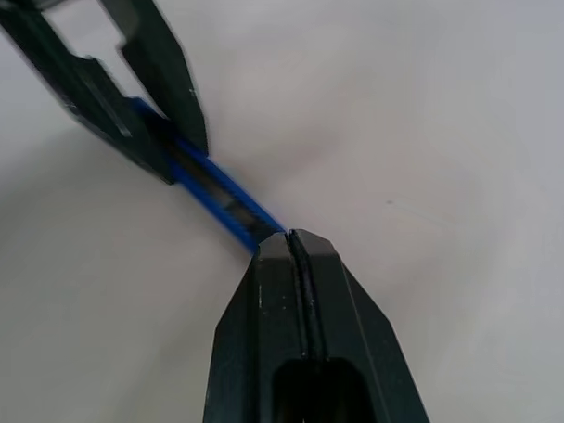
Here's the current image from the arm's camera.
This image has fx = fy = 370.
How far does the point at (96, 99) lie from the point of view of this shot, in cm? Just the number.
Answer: 11.3
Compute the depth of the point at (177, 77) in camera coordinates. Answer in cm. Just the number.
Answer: 12.7
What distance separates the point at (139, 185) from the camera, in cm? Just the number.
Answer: 14.1
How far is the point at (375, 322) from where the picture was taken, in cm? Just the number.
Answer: 6.4
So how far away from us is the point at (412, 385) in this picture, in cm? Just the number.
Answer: 5.8
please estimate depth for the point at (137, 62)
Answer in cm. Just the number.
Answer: 12.6
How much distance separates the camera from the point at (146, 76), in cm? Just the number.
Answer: 13.0
